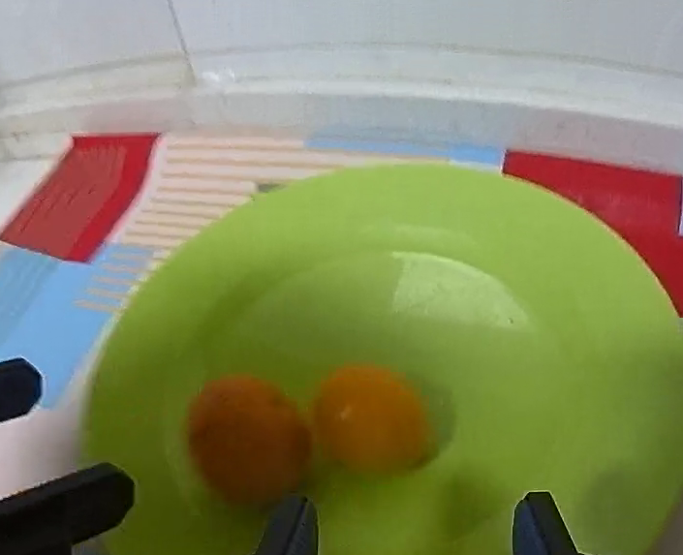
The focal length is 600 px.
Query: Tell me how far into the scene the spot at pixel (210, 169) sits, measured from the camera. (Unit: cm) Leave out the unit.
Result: 32.2
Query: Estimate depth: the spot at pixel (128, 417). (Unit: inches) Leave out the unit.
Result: 8.1
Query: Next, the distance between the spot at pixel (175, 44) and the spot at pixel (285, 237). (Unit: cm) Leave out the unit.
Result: 15.6
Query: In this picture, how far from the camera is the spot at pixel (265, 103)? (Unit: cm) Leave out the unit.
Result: 31.5
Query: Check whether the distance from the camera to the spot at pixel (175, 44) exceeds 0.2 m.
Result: yes
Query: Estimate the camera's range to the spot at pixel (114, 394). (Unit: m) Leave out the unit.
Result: 0.212
